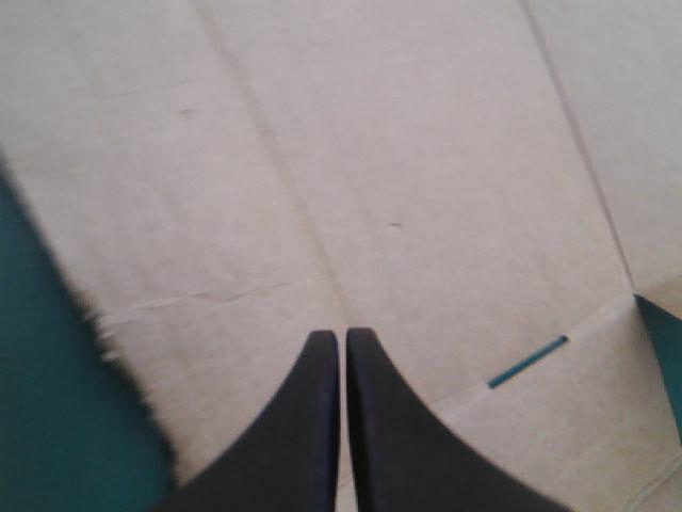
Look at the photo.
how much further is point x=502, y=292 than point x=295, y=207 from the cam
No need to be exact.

The depth of point x=502, y=292 exceeds that of point x=295, y=207 by 0.04 m.

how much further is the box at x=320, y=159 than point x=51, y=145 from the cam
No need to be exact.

The depth of the box at x=320, y=159 exceeds that of point x=51, y=145 by 0.04 m.

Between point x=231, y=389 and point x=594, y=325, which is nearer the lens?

Of point x=594, y=325 and point x=231, y=389, the shallower in depth is point x=231, y=389.

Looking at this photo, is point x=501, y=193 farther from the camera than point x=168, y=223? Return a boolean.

true

